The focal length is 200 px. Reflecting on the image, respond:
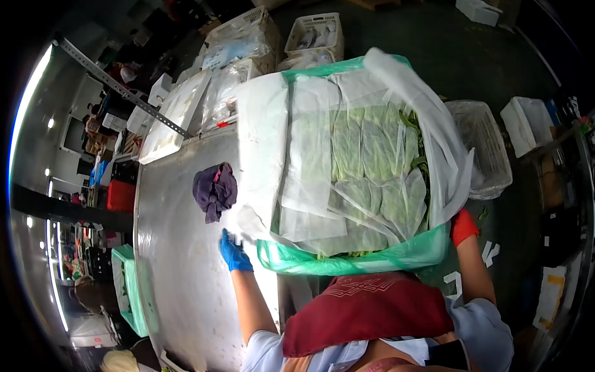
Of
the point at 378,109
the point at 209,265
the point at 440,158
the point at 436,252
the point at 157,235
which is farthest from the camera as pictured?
the point at 157,235

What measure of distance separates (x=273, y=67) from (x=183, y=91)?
633 millimetres

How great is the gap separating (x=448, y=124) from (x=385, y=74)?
213mm

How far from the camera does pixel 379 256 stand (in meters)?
0.41

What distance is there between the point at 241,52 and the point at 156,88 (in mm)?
1920

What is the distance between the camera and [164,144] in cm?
78.8

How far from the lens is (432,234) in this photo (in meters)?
0.35

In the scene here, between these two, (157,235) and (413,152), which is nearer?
(413,152)

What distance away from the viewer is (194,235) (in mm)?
718

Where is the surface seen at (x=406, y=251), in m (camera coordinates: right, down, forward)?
(0.240, 0.146, 0.368)

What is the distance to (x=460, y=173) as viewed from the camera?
384 mm

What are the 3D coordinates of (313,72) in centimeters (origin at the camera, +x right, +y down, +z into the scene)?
(4.3, -34.3, 52.1)

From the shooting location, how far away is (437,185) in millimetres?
374

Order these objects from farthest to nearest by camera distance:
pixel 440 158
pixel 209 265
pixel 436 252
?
pixel 209 265 → pixel 440 158 → pixel 436 252

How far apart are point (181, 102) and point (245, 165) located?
701 mm

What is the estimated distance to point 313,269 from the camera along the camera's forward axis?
1.433 feet

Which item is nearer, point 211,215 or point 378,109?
point 378,109

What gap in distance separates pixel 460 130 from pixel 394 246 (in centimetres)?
133.5

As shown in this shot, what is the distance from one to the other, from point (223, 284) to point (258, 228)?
1.124 ft

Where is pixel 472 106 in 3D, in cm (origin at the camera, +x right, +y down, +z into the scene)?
(119.5, -55.9, 86.4)

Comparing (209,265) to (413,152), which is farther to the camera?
(209,265)

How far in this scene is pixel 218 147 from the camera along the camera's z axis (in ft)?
2.46

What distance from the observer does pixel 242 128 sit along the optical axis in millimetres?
584
